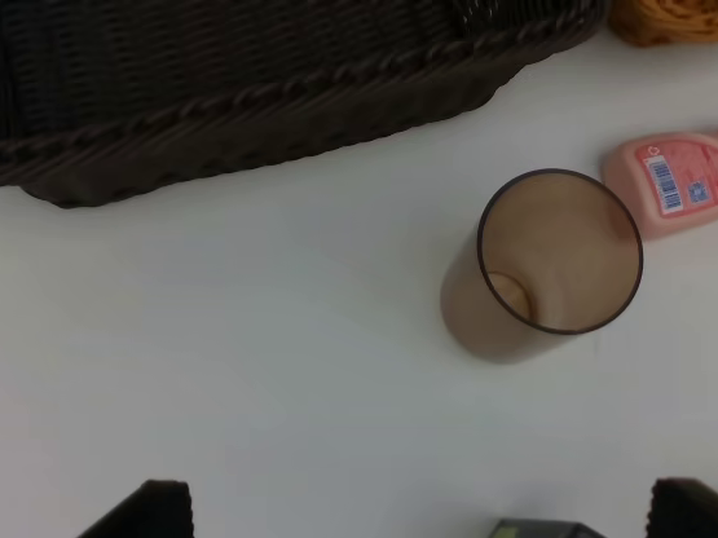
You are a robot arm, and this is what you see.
How far ahead of your fingertips is the dark basket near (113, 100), counting only the way the gripper faces, in cm? Roughly is fine.
Answer: 30 centimetres
From the jaws, how far left or right is the dark basket, in cm? Roughly is fine.
Answer: left 14 centimetres
For the pink bottle near (679, 181), what's the left/right correction for the gripper, in cm? Roughly is fine.
Answer: right 14 centimetres
how much further does the gripper need to advance to be level with the pink bottle near (679, 181)
Answer in cm. Roughly is fine.
Answer: 29 centimetres
